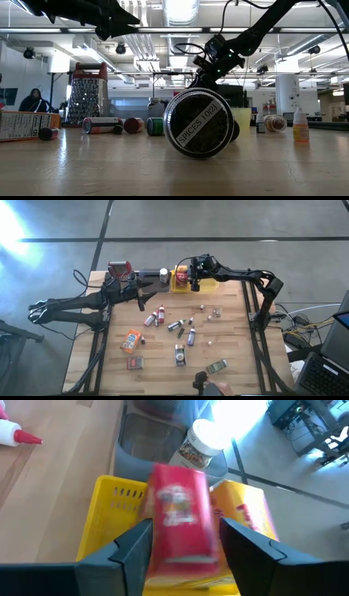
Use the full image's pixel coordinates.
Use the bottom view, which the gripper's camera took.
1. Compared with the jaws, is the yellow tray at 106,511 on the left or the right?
I'm going with left.
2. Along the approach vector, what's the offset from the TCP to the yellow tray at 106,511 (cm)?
9.5 centimeters.
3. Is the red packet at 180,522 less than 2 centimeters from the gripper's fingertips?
yes
